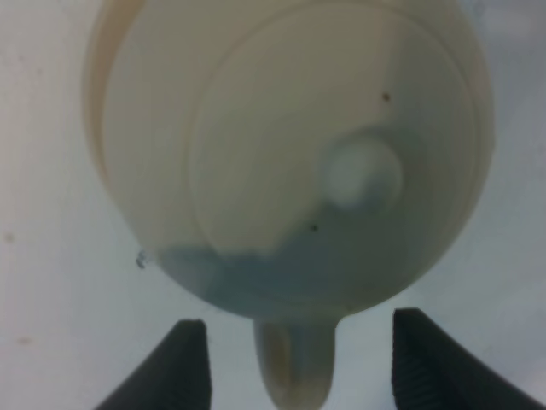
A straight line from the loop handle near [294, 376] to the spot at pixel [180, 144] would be 9.0 centimetres long.
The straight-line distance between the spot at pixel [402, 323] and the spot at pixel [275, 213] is 5.4 centimetres.
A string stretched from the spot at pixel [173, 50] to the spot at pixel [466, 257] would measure 11.7 centimetres.
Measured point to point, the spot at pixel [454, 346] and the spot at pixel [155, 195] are 8.7 centimetres apart.
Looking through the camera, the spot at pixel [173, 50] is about 13.2 centimetres away.
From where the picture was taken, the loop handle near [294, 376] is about 17.9 centimetres away.
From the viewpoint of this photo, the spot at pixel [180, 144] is 14.0 centimetres away.
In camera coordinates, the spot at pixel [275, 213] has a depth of 14.9 centimetres.
